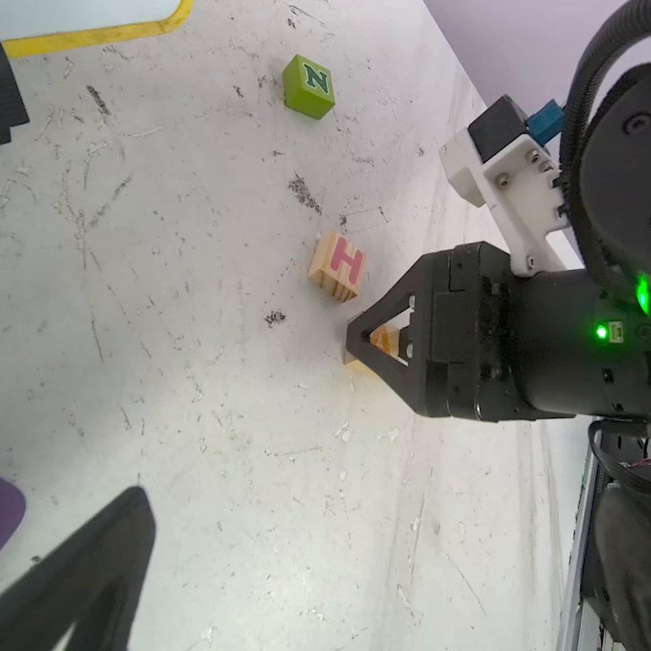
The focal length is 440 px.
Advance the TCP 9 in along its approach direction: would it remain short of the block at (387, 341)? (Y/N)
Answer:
N
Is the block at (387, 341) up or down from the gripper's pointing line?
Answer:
down
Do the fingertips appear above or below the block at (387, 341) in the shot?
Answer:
below
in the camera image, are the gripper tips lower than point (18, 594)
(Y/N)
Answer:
N
